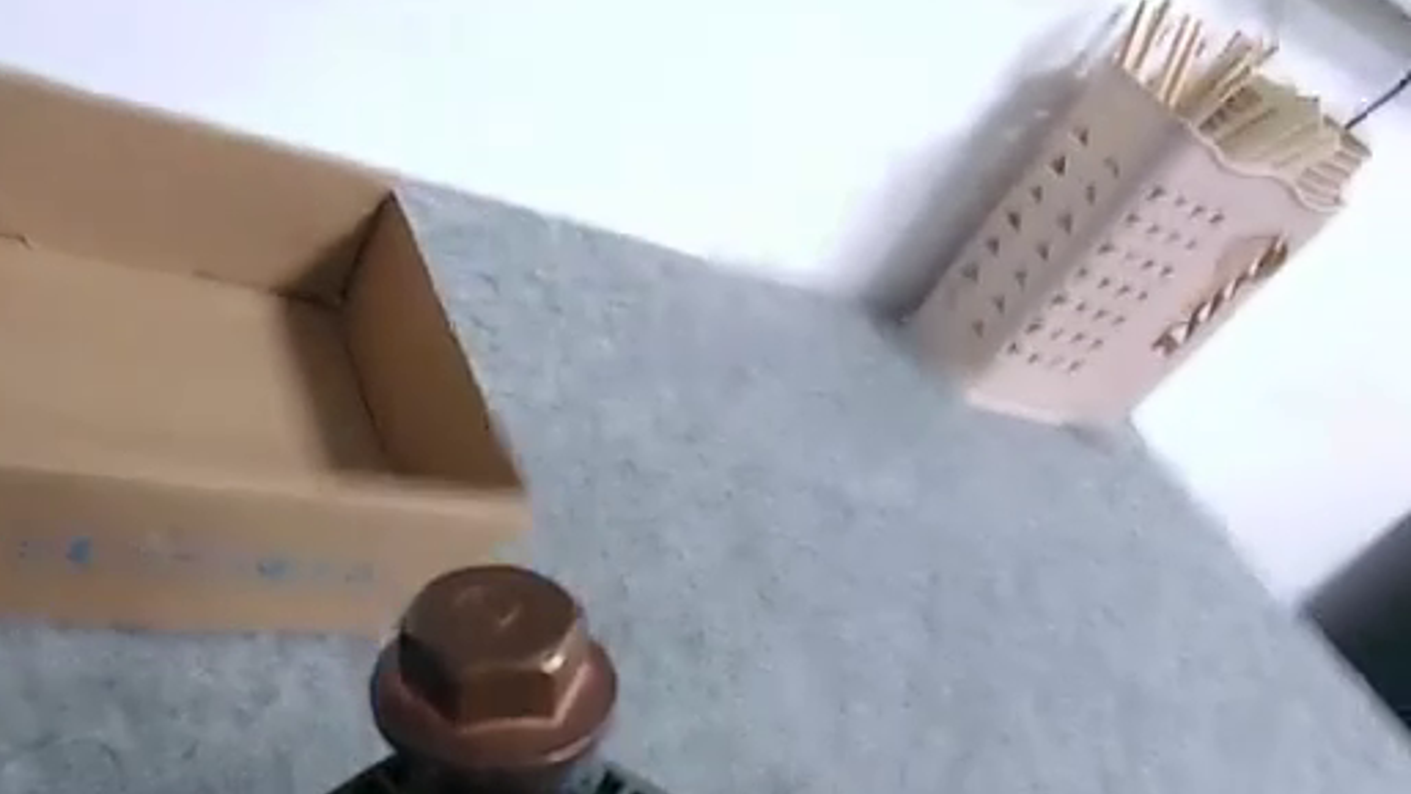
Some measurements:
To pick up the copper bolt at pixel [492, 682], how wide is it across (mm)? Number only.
22
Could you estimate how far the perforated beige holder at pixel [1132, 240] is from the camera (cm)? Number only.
61.9
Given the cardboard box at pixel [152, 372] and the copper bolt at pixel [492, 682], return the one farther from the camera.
cardboard box
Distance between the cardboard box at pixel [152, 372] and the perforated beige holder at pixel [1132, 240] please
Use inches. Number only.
19.6
